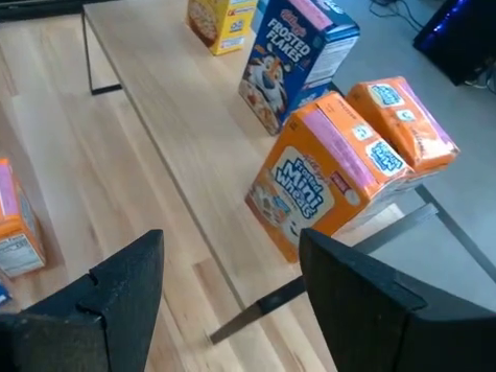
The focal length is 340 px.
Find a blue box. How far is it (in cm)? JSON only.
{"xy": [307, 37], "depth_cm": 27.2}
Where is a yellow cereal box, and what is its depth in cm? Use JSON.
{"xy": [219, 17], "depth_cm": 37.1}
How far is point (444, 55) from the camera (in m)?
2.299
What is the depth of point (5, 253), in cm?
31.2
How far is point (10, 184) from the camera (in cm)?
30.2
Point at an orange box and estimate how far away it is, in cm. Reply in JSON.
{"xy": [3, 227], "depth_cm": 28.3}
